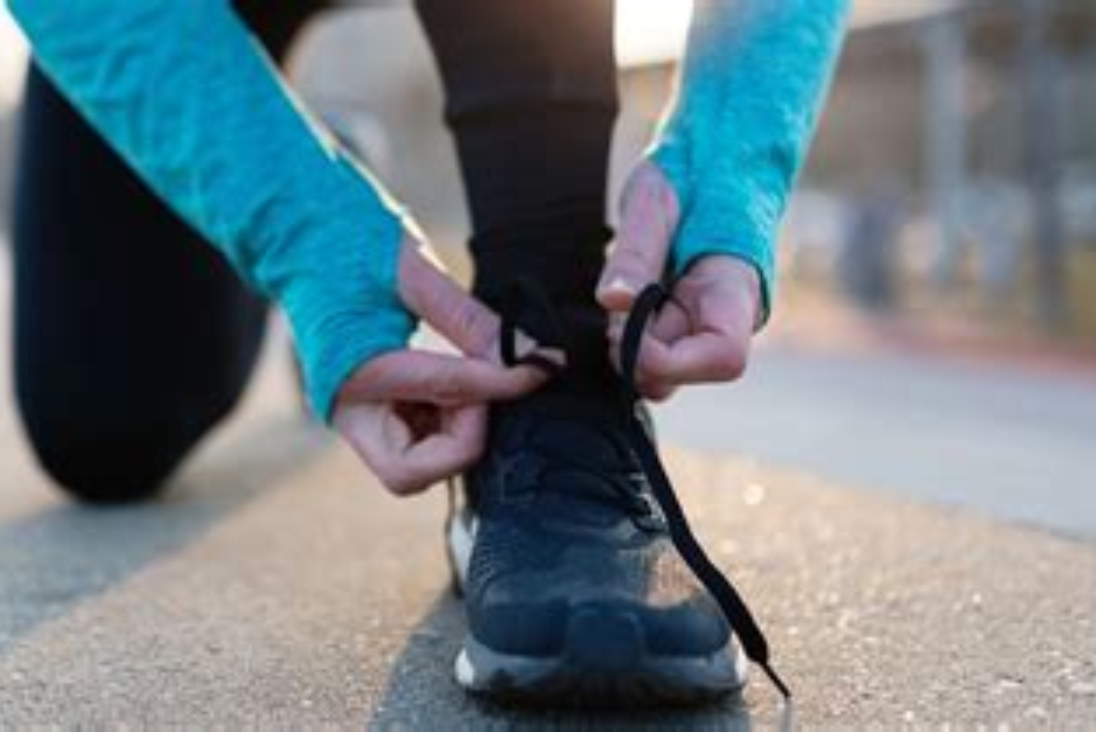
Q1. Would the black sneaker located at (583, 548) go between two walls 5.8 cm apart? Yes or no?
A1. no

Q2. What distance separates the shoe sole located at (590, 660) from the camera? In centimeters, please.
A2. 90.8 cm

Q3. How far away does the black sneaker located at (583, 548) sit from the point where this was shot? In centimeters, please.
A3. 96.8 cm

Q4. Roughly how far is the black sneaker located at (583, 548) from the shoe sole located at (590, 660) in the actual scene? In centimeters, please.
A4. 6.9 cm

